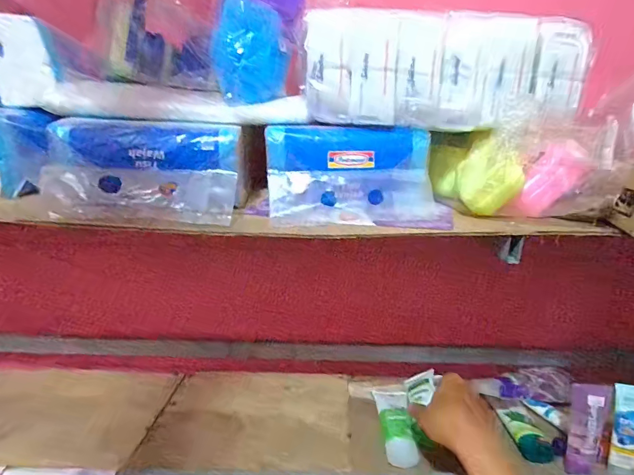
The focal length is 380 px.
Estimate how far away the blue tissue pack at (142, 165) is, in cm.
41.1
